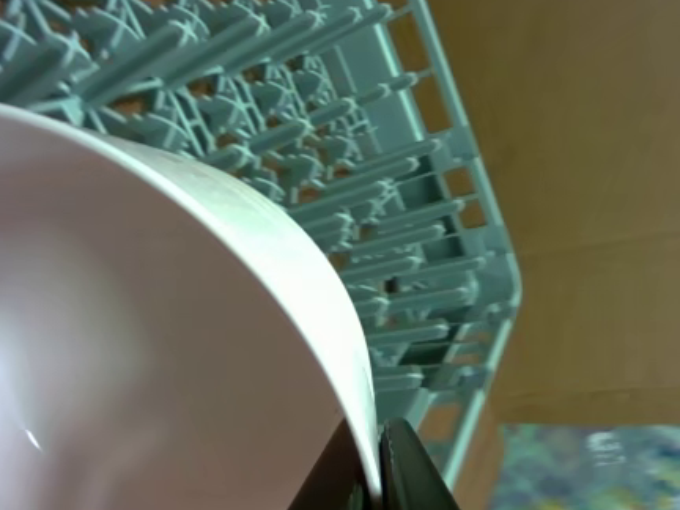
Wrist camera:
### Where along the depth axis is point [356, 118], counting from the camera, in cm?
I'd estimate 41.5 cm.

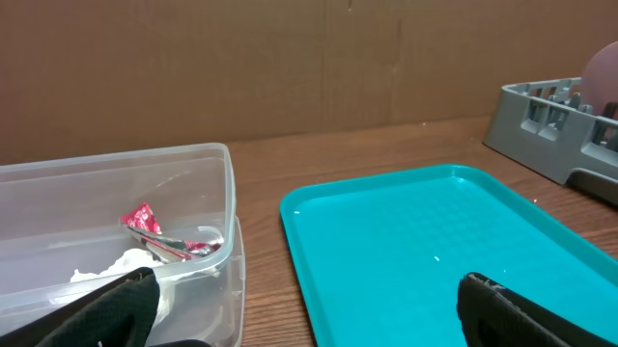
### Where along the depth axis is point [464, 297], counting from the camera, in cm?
I'd estimate 9.2 cm.

